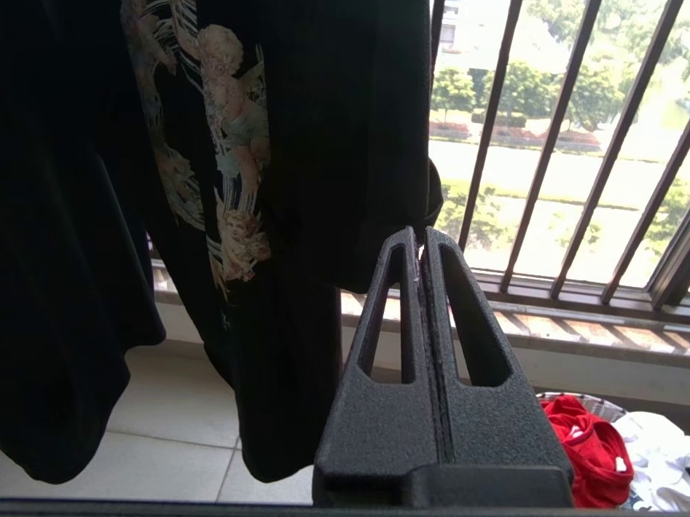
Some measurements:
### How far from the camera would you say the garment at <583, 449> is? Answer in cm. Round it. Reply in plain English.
Its depth is about 73 centimetres.

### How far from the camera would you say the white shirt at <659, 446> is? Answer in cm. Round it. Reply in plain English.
Its depth is about 80 centimetres.

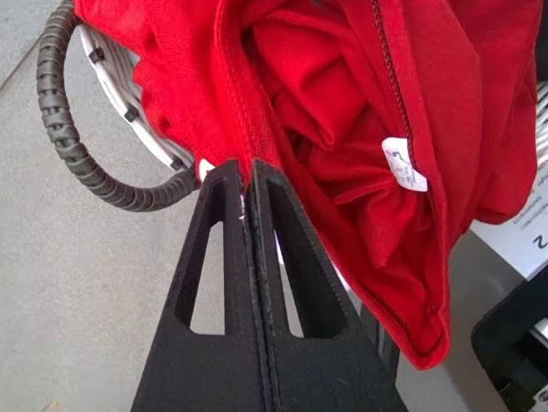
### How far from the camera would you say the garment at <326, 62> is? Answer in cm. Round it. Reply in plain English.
Its depth is about 22 centimetres.

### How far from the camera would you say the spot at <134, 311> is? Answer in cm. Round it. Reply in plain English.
Its depth is about 71 centimetres.

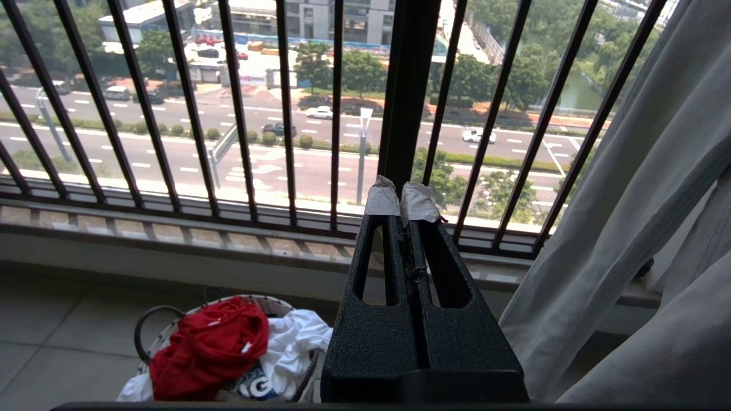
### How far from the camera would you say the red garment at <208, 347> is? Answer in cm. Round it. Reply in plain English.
Its depth is about 73 centimetres.

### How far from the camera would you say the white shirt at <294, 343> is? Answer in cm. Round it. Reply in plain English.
Its depth is about 81 centimetres.

